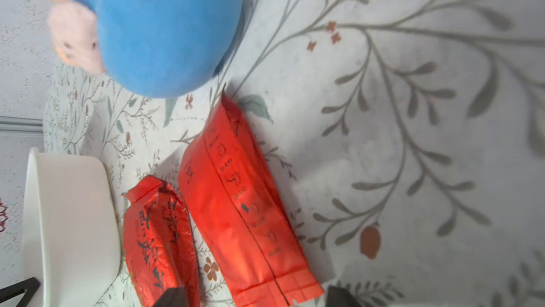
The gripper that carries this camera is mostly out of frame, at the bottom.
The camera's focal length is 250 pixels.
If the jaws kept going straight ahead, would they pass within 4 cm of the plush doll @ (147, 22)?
No
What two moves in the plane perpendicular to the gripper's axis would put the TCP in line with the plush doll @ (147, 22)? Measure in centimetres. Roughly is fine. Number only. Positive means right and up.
[-4, 9]
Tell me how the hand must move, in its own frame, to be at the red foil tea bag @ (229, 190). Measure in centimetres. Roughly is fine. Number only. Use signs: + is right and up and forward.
[-1, 2, 4]
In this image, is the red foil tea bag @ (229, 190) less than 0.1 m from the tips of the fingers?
Yes
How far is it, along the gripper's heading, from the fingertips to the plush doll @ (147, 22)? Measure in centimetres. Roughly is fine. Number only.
5
